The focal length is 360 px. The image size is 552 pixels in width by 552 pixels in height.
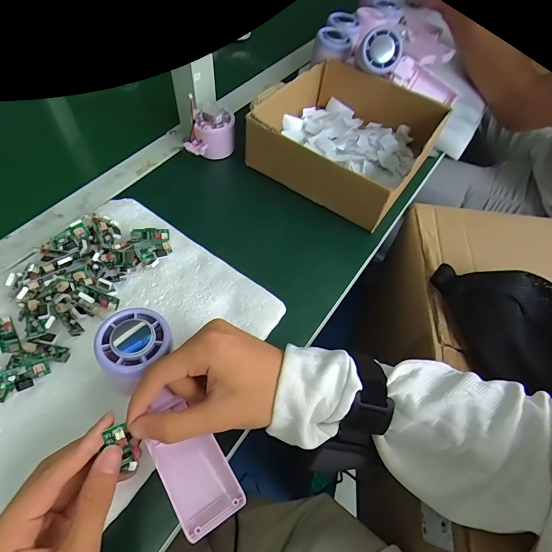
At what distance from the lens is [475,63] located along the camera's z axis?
0.702 meters

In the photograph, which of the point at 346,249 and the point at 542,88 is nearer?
the point at 346,249

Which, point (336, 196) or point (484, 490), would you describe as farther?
point (336, 196)

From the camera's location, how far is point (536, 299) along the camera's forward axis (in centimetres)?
36.5

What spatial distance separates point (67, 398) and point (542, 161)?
833 millimetres

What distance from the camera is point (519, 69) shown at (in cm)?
60.4

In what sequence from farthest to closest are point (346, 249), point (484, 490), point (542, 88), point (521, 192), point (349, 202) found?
point (521, 192), point (542, 88), point (346, 249), point (349, 202), point (484, 490)

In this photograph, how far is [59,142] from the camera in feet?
2.675

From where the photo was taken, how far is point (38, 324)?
0.318 m

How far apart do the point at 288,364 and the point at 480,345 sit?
0.731 feet

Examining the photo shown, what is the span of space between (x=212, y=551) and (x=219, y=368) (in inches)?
11.66

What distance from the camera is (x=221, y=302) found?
1.187 feet

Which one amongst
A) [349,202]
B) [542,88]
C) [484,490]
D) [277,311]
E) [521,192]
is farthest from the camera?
[521,192]

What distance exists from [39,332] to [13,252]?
0.130m

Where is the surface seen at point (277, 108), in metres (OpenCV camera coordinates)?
(0.002, -0.224, 0.481)

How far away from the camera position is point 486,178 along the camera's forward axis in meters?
0.720

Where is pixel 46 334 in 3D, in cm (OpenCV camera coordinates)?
(-20.0, 5.1, 31.4)

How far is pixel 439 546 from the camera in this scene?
0.306 m

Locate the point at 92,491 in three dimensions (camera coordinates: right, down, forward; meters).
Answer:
(-0.115, 0.136, 0.226)

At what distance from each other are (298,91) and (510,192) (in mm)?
490

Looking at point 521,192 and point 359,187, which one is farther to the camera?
point 521,192

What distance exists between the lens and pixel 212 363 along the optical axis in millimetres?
248

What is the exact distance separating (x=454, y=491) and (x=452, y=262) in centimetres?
25.7
